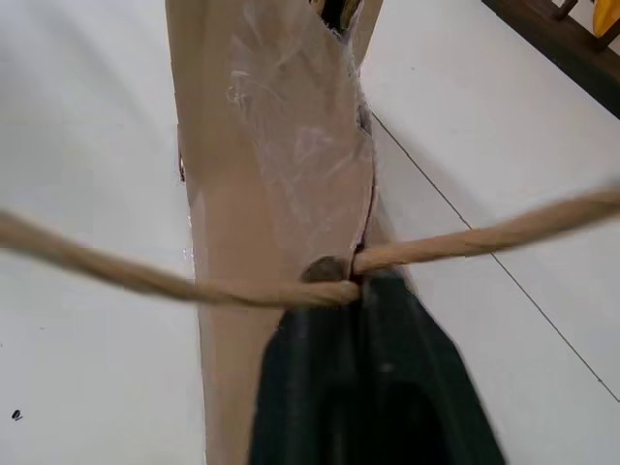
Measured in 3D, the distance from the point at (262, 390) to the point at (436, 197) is 8.2 inches.
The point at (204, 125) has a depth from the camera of 6.7 inches.
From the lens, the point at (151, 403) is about 6.6 inches away.
